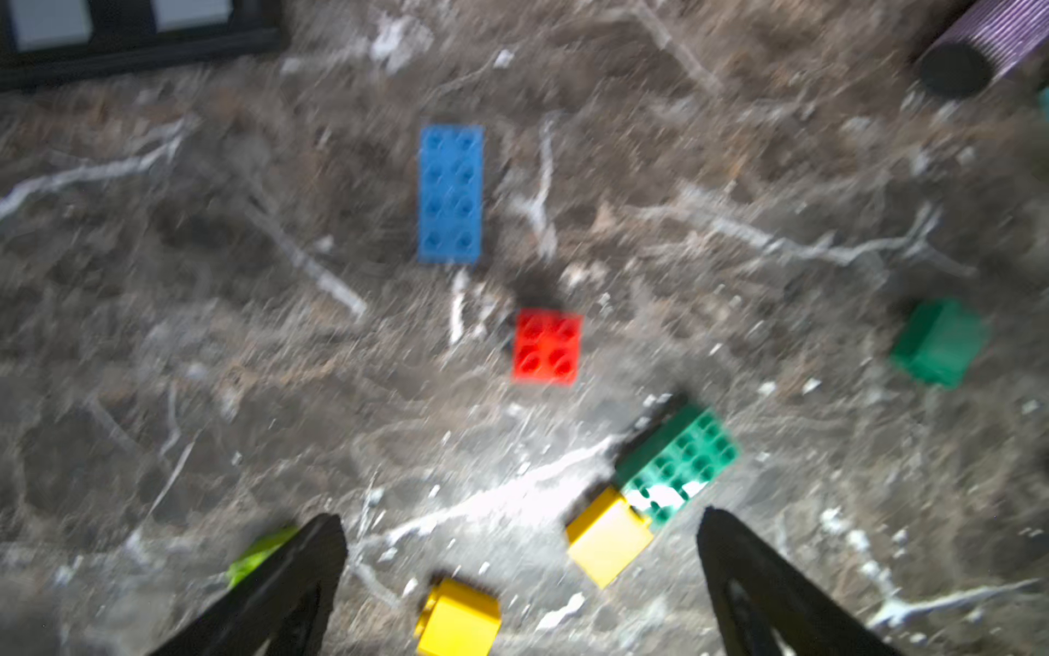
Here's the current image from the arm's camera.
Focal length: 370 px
grip width for the long blue brick (m) = 0.03
the long blue brick range from camera (m) = 0.19
